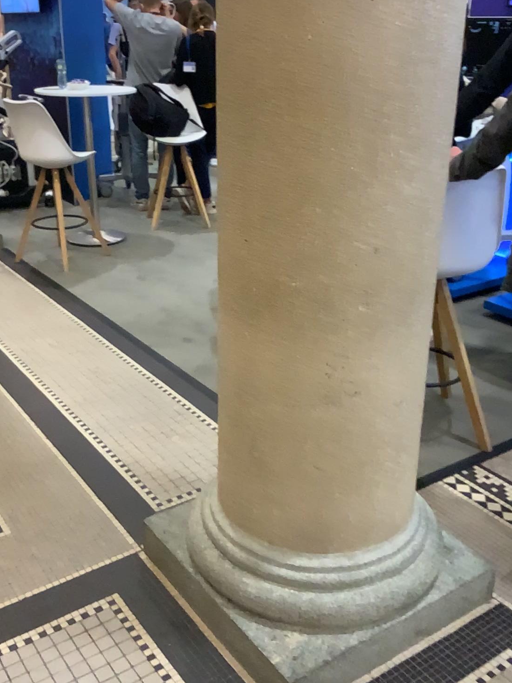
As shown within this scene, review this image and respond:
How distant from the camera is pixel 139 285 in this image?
15.1ft

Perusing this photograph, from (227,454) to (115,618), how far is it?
56 centimetres

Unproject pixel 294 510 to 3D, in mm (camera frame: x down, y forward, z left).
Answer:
(409, 1848, -92)

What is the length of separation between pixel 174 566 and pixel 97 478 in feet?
2.02

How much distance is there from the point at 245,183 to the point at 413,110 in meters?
0.38

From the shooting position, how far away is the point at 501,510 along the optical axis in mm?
2519

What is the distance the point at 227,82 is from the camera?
157cm

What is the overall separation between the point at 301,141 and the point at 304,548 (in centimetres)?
100

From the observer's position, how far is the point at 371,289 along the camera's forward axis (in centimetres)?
163

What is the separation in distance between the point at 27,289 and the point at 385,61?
3506 mm

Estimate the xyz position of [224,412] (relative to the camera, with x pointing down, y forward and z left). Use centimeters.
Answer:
(18, 188, 8)

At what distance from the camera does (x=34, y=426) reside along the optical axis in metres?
3.01

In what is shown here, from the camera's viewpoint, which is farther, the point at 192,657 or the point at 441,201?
the point at 192,657

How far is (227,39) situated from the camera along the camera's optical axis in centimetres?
153

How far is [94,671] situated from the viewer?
6.18 feet

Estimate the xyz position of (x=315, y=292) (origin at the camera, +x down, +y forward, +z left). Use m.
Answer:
(-0.11, 1.63, -0.13)

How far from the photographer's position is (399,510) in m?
1.95

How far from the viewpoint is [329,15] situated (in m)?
1.41

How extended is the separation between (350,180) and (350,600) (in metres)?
1.02

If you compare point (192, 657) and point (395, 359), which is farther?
point (192, 657)
